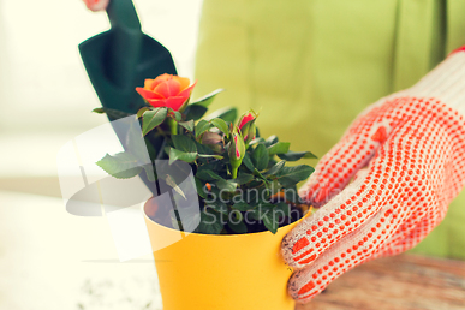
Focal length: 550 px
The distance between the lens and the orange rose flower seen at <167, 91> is 40.9 centimeters.
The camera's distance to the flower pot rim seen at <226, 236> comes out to 41.0 centimeters.
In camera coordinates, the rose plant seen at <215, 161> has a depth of 42.3 centimeters.
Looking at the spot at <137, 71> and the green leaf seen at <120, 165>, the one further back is the spot at <137, 71>.
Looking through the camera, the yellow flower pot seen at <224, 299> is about 43.6 centimeters away.
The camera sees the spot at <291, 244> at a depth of 42.5 centimeters.
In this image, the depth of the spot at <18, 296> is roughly 57.3 centimeters.
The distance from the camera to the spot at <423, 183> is 45.4 centimeters.
